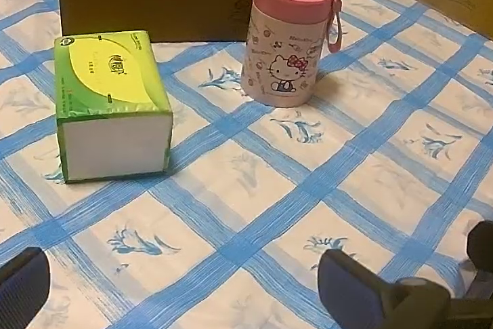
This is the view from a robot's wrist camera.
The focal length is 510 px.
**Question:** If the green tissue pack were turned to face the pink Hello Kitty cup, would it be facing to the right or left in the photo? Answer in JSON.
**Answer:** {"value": "right"}

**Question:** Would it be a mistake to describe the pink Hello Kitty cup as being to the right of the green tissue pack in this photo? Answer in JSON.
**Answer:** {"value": "no"}

